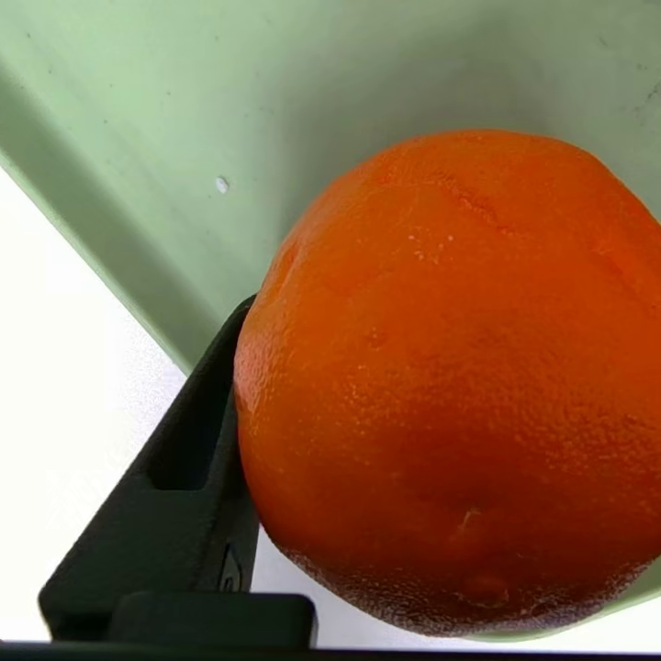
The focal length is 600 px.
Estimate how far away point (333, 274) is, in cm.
7.2
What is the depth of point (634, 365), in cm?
6.8
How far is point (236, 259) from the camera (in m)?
0.13
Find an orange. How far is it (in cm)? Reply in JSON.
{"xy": [486, 385], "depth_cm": 6.6}
